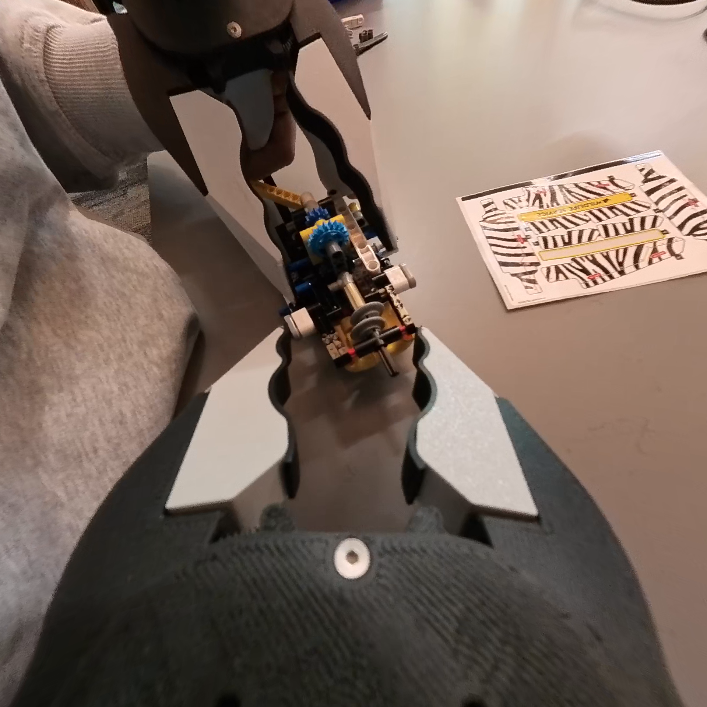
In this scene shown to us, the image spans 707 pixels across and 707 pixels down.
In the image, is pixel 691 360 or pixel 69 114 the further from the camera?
pixel 69 114

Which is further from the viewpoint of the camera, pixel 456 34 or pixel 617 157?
pixel 456 34

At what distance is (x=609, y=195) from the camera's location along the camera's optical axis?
8.07 inches

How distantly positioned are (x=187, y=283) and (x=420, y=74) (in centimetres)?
31.7

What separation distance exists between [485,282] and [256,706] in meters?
0.202

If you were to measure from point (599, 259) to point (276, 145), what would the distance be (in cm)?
21.7

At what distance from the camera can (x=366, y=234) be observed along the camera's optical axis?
170 millimetres

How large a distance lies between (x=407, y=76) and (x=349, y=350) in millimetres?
336

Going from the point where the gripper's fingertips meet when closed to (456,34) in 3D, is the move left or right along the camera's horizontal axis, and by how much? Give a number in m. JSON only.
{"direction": "right", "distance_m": 0.115}

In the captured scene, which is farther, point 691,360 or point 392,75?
point 392,75

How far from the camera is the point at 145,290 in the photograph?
0.600ft

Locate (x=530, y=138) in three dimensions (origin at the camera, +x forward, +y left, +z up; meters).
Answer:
(0.241, -0.144, 0.175)

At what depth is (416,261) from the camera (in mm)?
205

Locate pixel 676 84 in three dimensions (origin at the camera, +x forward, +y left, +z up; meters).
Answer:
(0.242, -0.264, 0.220)

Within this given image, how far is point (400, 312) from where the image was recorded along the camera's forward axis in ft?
0.494

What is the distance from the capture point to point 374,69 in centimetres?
32.5

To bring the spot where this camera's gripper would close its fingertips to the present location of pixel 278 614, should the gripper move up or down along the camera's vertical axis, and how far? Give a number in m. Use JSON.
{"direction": "down", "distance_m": 0.053}

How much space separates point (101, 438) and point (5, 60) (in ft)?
0.812

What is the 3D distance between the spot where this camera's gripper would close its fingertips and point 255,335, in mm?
80

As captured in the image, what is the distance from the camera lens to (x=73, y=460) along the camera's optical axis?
0.135m

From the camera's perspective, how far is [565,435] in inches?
5.74

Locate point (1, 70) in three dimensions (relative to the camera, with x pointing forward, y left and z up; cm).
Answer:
(18.8, 22.3, 17.9)

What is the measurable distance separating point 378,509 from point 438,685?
0.365 feet

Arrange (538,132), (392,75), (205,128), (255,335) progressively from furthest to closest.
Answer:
(392,75) > (538,132) > (255,335) > (205,128)

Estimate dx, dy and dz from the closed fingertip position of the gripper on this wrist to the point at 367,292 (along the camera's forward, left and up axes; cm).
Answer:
(0.1, -0.7, 1.7)

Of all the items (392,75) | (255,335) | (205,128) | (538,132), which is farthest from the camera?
(392,75)

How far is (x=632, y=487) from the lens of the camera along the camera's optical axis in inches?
5.22
